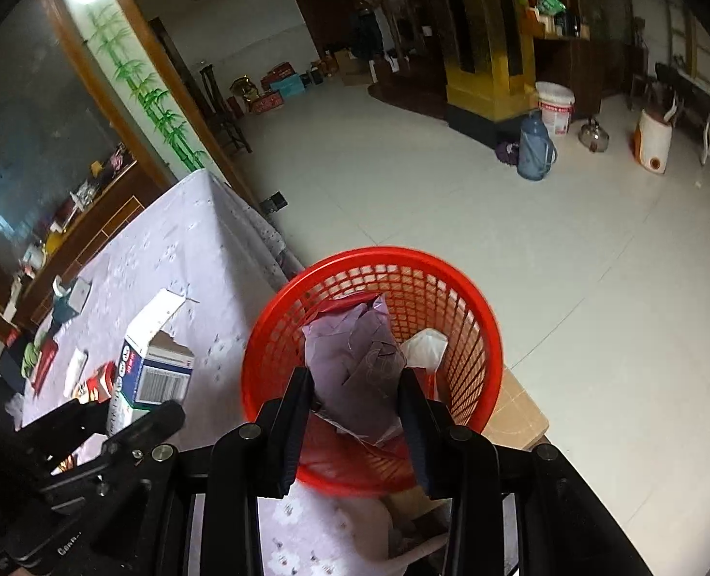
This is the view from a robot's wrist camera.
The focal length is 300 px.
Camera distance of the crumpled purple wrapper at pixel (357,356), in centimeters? approximately 11.0 cm
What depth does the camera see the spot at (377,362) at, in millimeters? approximately 112 mm
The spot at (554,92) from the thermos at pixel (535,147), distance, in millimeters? approximately 748 mm
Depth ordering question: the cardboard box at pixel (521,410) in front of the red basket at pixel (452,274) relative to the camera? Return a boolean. false
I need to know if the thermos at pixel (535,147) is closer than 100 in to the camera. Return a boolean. true
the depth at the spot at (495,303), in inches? approximately 40.9 in
